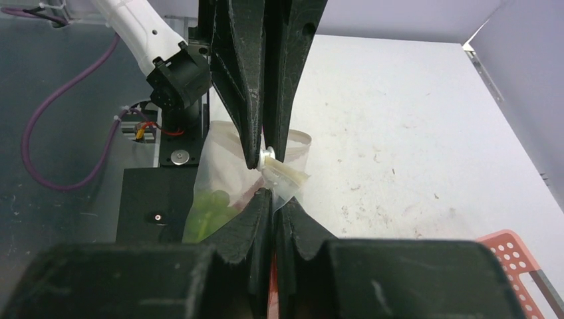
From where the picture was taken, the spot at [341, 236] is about 48 centimetres away.
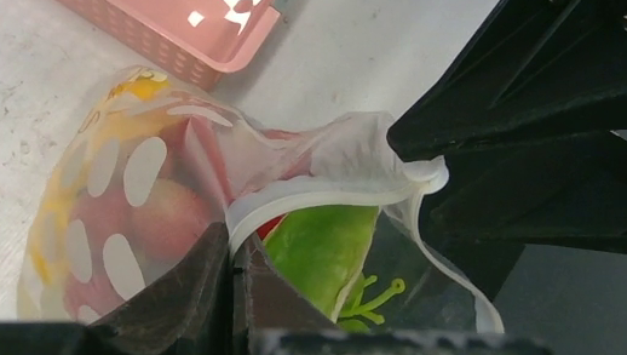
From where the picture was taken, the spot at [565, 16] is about 17 centimetres away.
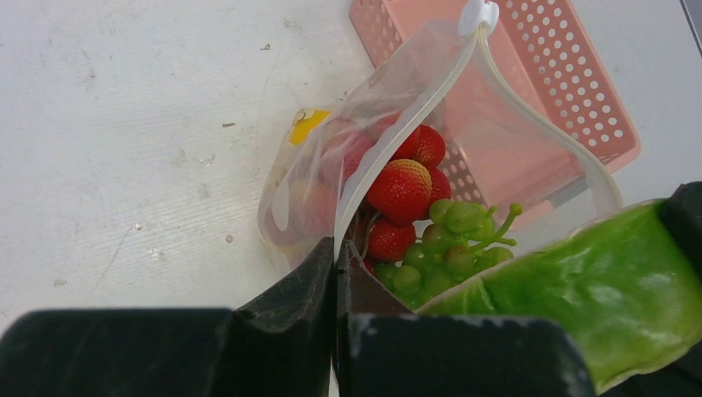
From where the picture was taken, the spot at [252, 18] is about 38 centimetres away.
